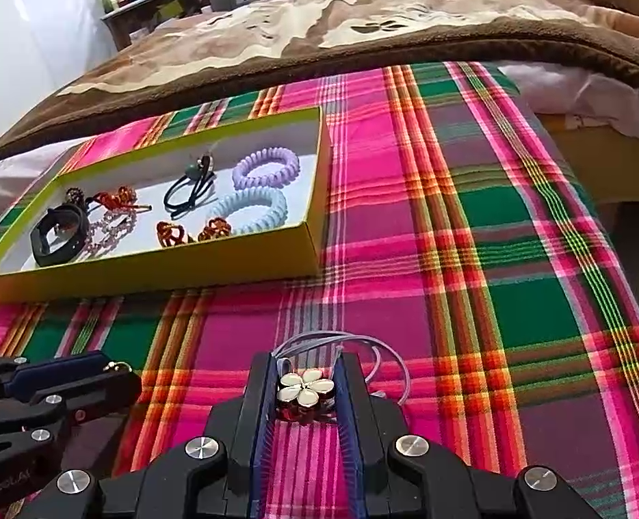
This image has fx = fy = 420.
### How far is pixel (423,236) from where the picture was taken?
1: 0.133 meters
2: 0.048 meters
3: 0.222 meters
4: 0.080 meters
3: 0.222 meters

### Estimate depth: pixel (293,31).
1: 0.504 meters
2: 0.978 meters
2: 0.978 meters

### Depth to pixel (533,119), please.
1: 0.411 meters
2: 0.289 meters
3: 0.144 meters
4: 0.204 meters
2: 0.289 meters

### Please give distance of pixel (293,31) from pixel (438,195).
1: 0.547 meters
2: 2.682 meters
3: 1.579 meters
4: 0.929 meters
4: 0.929 meters

### Now determine: pixel (438,195) or pixel (138,186), which is farther from the camera?
1: pixel (138,186)
2: pixel (438,195)
1: pixel (138,186)

